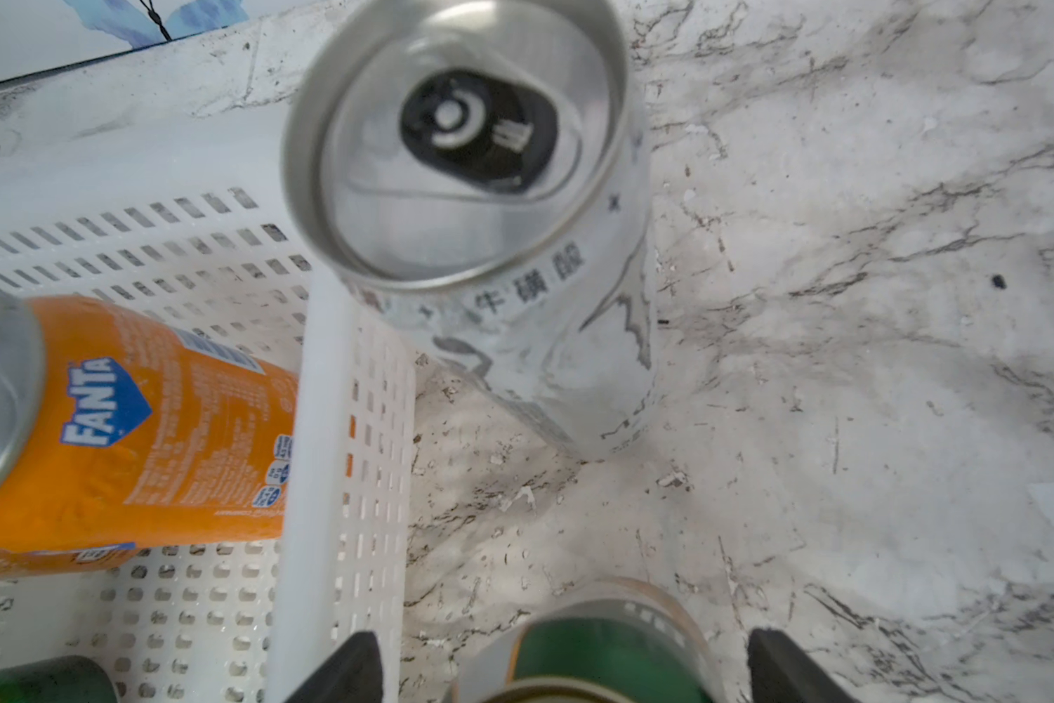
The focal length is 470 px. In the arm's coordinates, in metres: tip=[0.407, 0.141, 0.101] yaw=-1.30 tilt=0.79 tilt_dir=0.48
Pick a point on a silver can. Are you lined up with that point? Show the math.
Silver can: pixel (468, 154)
Going straight down, the gripper lands at: (556, 664)
Gap right in the picture ≈ -0.003 m
Gap up in the picture ≈ 0.070 m
Picture right, in the arm's axes = (cos(yaw), sin(yaw)) = (cos(-1.30), sin(-1.30)) = (0.267, -0.964)
Picture up, in the arm's axes = (-sin(yaw), cos(yaw)) = (0.964, 0.267)
Move = gap right × picture right + gap up × picture up = -0.003 × (0.267, -0.964) + 0.070 × (0.964, 0.267) = (0.067, 0.022) m
New position = tip + move = (0.407, 0.141) + (0.067, 0.022) = (0.474, 0.163) m
Distance to move = √(0.067² + 0.022²) = 0.071 m
Lined up (within 0.02 m)? 0.071 ≥ 0.02, so no
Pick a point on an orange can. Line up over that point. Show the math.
Orange can: pixel (75, 425)
Going straight down, the gripper lands at: (556, 664)
Gap right in the picture ≈ -0.111 m
Gap up in the picture ≈ 0.045 m
Picture right, in the arm's axes = (cos(yaw), sin(yaw)) = (cos(-1.30), sin(-1.30)) = (0.267, -0.964)
Picture up, in the arm's axes = (-sin(yaw), cos(yaw)) = (0.964, 0.267)
Move = gap right × picture right + gap up × picture up = -0.111 × (0.267, -0.964) + 0.045 × (0.964, 0.267) = (0.014, 0.119) m
New position = tip + move = (0.407, 0.141) + (0.014, 0.119) = (0.421, 0.260) m
Distance to move = √(0.014² + 0.119²) = 0.120 m
Already lined up (within 0.02 m)? 0.120 ≥ 0.02, so no
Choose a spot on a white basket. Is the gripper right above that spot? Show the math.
White basket: pixel (140, 218)
Going straight down, the gripper lands at: (556, 664)
Gap right in the picture ≈ -0.145 m
Gap up in the picture ≈ 0.120 m
Picture right, in the arm's axes = (cos(yaw), sin(yaw)) = (cos(-1.30), sin(-1.30)) = (0.267, -0.964)
Picture up, in the arm's axes = (-sin(yaw), cos(yaw)) = (0.964, 0.267)
Move = gap right × picture right + gap up × picture up = -0.145 × (0.267, -0.964) + 0.120 × (0.964, 0.267) = (0.077, 0.172) m
New position = tip + move = (0.407, 0.141) + (0.077, 0.172) = (0.484, 0.313) m
Distance to move = √(0.077² + 0.172²) = 0.188 m
Lined up (within 0.02 m)? 0.188 ≥ 0.02, so no
